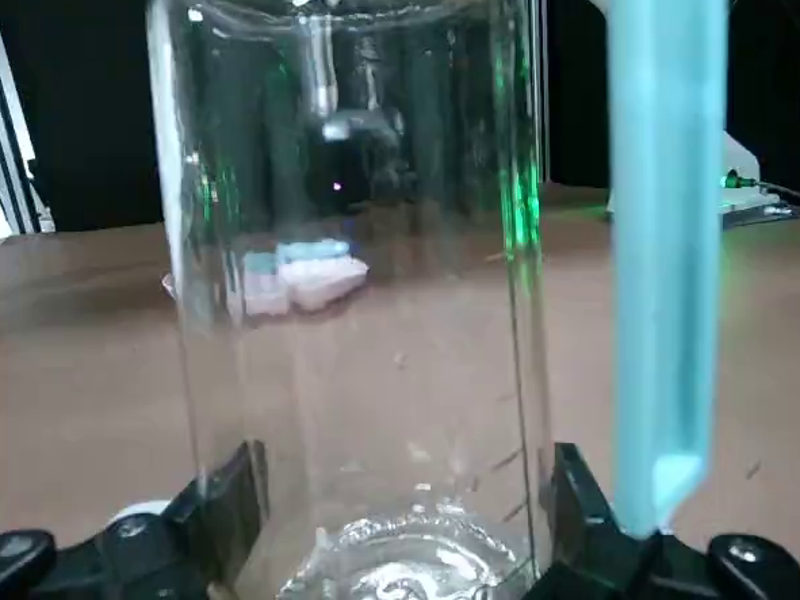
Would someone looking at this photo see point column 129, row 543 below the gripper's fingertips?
yes

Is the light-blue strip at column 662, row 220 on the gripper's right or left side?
right

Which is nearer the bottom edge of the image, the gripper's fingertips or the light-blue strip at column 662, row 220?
the gripper's fingertips

